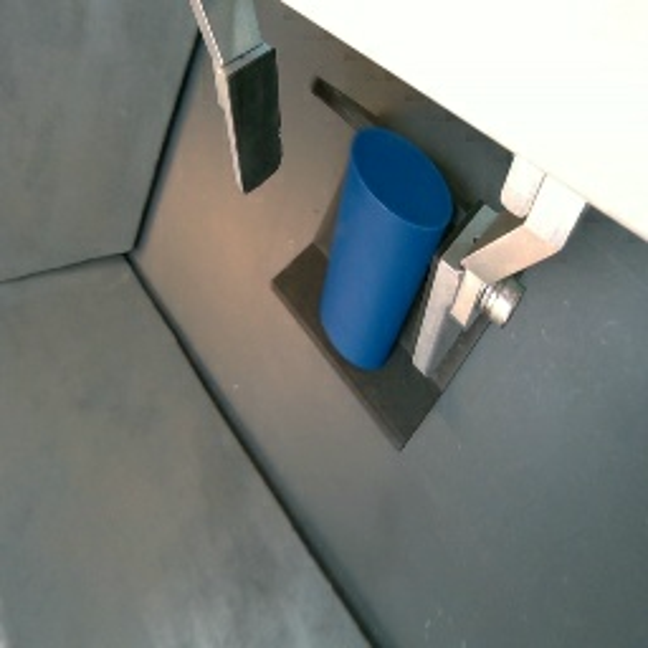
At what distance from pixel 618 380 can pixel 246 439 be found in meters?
0.27

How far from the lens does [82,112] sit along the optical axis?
34.4 centimetres

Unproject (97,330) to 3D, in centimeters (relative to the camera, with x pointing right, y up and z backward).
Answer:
(-21.4, -0.5, -38.3)

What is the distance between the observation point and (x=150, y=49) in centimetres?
32.8

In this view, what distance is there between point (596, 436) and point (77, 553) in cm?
37.2

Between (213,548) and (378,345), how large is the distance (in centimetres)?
19.2

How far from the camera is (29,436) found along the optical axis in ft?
1.15

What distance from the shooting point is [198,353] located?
1.225 feet

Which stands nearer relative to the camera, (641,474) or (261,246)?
(641,474)

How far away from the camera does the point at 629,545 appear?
209mm

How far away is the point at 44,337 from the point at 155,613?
0.23 m

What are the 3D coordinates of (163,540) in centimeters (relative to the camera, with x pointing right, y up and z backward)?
(-12.4, -13.1, -31.7)

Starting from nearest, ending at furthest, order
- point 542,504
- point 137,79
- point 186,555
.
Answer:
1. point 542,504
2. point 186,555
3. point 137,79

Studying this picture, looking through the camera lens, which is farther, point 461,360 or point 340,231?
point 461,360

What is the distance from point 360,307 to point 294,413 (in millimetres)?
131

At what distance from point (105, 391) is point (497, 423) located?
0.33m

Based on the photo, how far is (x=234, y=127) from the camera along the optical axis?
14.6 centimetres

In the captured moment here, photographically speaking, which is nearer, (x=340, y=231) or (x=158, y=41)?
(x=340, y=231)

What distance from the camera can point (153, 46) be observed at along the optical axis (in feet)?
1.07

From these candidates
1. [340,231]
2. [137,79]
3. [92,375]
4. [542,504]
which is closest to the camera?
[340,231]

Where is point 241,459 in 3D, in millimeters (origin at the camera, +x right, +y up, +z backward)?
(-64, -87, -338)

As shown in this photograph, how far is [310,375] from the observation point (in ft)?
1.01

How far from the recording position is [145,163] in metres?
0.37
